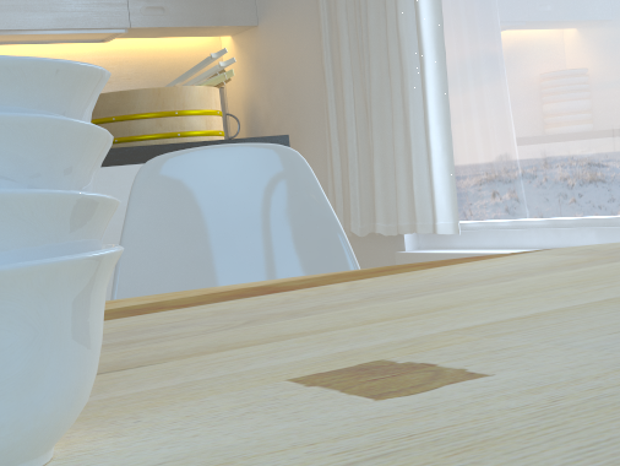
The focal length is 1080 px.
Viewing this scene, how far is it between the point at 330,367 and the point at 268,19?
14.0 feet

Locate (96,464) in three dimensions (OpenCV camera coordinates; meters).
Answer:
(-0.08, 0.09, 0.42)

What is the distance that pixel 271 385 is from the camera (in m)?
0.55

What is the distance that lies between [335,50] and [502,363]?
3.70 metres

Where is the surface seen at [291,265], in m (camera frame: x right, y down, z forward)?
(-0.03, 0.05, 1.63)

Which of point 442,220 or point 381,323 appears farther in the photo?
point 442,220

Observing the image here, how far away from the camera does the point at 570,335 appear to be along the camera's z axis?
0.61 metres

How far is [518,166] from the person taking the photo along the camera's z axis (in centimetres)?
357

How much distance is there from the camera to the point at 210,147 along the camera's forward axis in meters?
1.65

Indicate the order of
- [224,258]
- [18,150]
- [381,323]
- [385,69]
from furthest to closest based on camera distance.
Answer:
[385,69]
[224,258]
[381,323]
[18,150]

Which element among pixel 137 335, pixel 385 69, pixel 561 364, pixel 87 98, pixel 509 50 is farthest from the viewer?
pixel 385 69

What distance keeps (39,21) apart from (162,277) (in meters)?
2.99

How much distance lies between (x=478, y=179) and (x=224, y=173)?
7.29ft

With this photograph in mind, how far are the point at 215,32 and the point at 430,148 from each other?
1.60 meters

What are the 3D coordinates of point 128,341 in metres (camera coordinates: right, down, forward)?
(-0.13, 0.08, 0.79)

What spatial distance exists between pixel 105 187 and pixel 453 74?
179cm

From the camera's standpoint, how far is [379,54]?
3843 mm

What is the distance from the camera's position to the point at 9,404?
388 mm

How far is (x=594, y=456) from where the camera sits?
1.17 ft

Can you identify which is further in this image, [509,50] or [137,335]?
[509,50]

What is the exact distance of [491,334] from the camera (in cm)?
64

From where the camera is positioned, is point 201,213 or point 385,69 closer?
point 201,213

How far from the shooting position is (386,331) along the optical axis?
70 cm
